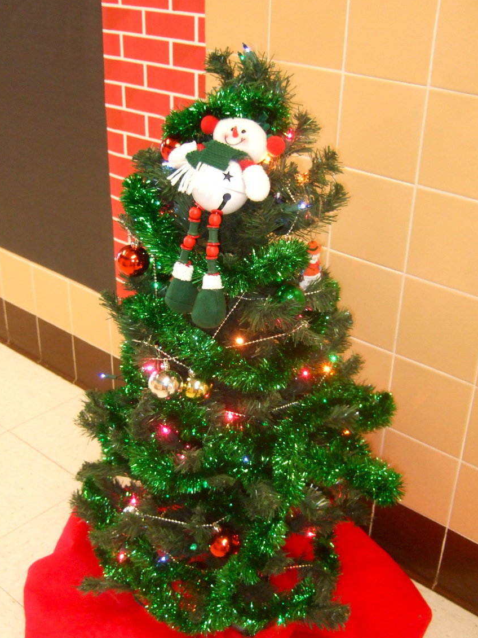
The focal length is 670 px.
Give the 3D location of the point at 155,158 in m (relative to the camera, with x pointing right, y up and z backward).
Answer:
(-0.16, 0.30, -1.26)

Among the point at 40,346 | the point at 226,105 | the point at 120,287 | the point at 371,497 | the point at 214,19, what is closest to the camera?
the point at 226,105

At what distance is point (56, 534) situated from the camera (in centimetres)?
186

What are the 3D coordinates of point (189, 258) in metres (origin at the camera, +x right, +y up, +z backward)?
(-0.09, 0.11, -1.19)

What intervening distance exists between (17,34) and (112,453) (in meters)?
1.46

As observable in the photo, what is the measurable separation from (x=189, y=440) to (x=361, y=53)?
2.96 ft

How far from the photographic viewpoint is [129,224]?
1264mm

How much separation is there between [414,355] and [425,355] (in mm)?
32

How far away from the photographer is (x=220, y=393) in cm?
132

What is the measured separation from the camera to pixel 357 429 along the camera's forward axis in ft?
4.65

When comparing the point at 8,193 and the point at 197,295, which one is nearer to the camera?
the point at 197,295

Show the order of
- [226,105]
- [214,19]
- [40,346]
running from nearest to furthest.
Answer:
1. [226,105]
2. [214,19]
3. [40,346]

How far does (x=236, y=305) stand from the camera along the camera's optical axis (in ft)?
4.08

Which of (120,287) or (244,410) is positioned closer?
(244,410)

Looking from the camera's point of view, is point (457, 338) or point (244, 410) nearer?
point (244, 410)

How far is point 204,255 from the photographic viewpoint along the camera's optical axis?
47.3 inches

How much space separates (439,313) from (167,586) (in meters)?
0.84

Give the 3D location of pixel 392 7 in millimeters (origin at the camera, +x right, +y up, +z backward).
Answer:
(315, 639, -1364)

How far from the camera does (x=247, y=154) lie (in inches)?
45.1

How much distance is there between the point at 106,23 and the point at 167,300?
1.09 meters

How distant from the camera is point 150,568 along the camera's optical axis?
138cm

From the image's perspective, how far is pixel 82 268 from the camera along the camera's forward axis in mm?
2326

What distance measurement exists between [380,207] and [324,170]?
1.18 ft
